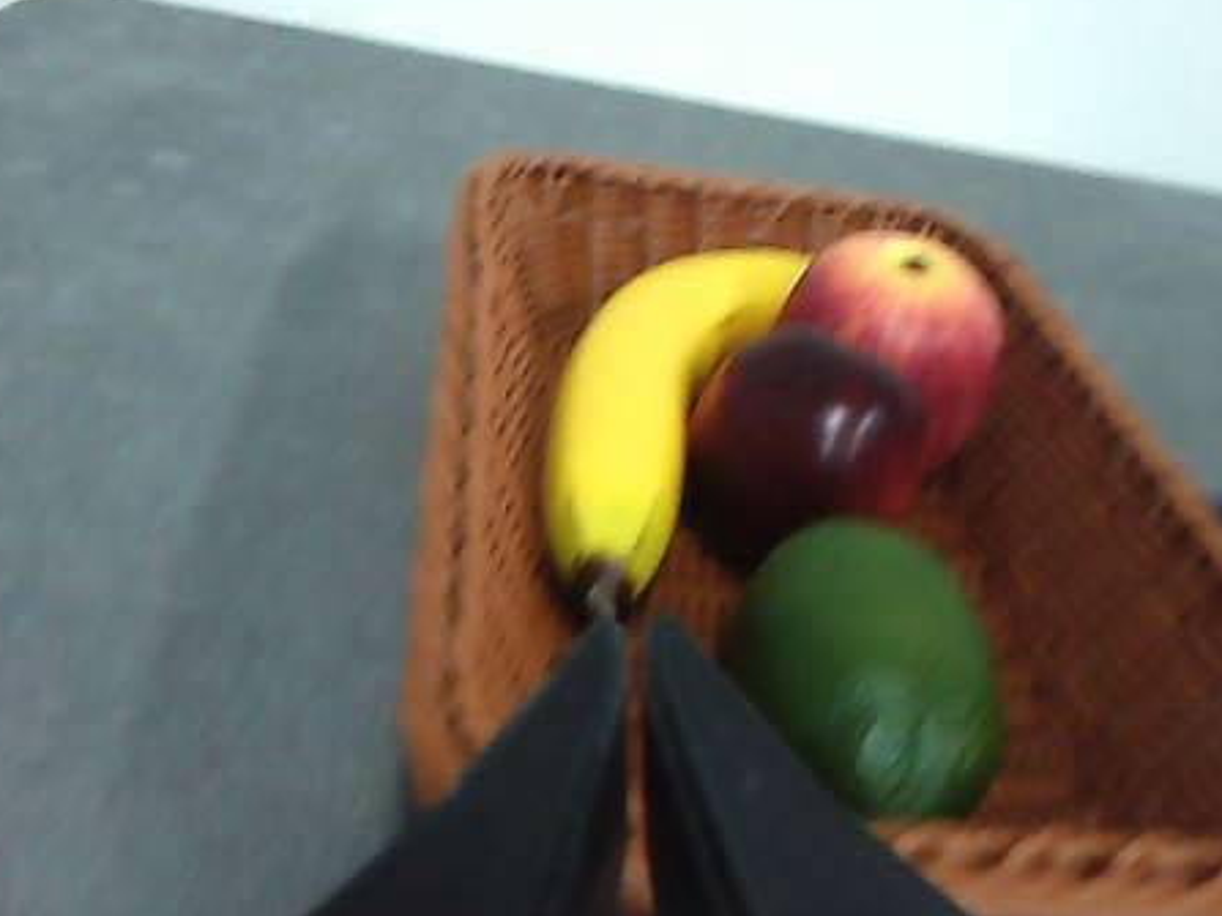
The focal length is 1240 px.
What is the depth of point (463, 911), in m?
0.074
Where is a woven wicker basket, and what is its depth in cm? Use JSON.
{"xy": [1163, 736], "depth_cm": 28.2}
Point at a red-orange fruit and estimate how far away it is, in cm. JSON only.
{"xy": [914, 315], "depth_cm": 35.3}
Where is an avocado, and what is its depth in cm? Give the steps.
Pixel: (867, 665)
Edge pixels: (777, 545), (986, 791)
Apparent size = √((986 − 777)² + (791 − 545)²) = 323 px
Actual size ≈ 6.6 cm
Distance = focal length × actual size / apparent size = 1240 × 6.6 / 323 = 25.3 cm
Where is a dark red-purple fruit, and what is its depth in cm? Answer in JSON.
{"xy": [807, 438], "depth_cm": 31.0}
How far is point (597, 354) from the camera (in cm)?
34.4
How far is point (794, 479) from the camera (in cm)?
31.2
